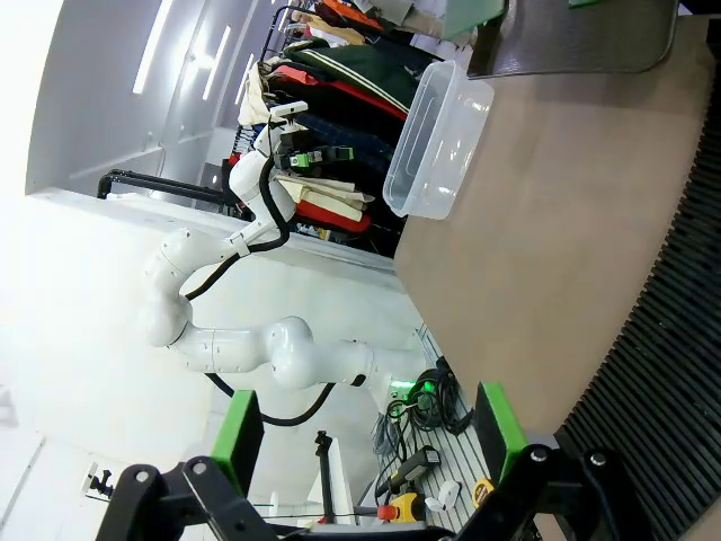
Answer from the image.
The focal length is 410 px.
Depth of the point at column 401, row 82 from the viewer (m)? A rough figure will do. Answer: 1.7 metres.
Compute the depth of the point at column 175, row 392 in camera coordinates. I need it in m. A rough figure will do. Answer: 2.2 metres.
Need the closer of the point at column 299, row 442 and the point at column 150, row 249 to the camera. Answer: The point at column 150, row 249.
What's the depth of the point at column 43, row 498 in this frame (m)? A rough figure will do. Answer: 1.8 metres.
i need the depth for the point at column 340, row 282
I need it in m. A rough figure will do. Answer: 2.1 metres.
